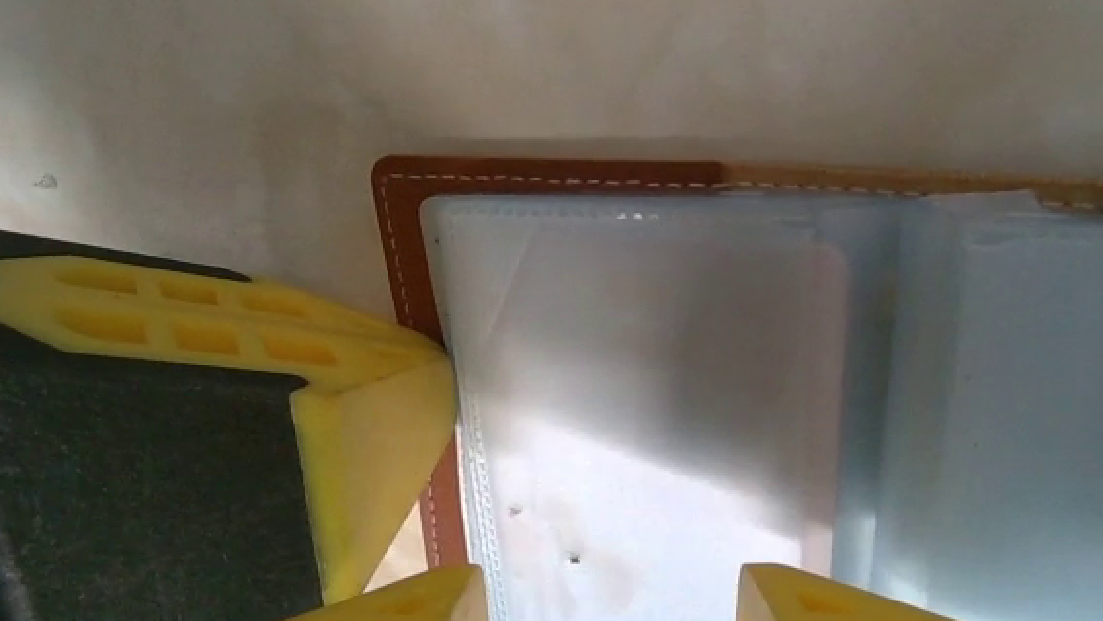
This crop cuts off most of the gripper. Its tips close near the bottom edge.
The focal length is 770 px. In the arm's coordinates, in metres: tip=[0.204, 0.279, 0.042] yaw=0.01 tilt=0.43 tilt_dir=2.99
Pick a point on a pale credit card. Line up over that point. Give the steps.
Pale credit card: pixel (656, 364)
Where the gripper would land: (689, 477)
Offset right in the picture ≈ -0.006 m
Offset up in the picture ≈ 0.019 m
Picture right, in the arm's axes = (cos(yaw), sin(yaw)) = (cos(0.01), sin(0.01)) = (1.000, 0.010)
Picture up, in the arm's axes = (-sin(yaw), cos(yaw)) = (-0.010, 1.000)
Move = offset right × picture right + offset up × picture up = -0.006 × (1.000, 0.010) + 0.019 × (-0.010, 1.000) = (-0.006, 0.019) m
Target = tip + move = (0.204, 0.279) + (-0.006, 0.019) = (0.198, 0.298) m
Length of the move = √((-0.006)² + 0.019²) = 0.01992 m
Already lined up (within 0.02 m)? 0.01992 < 0.02, so yes
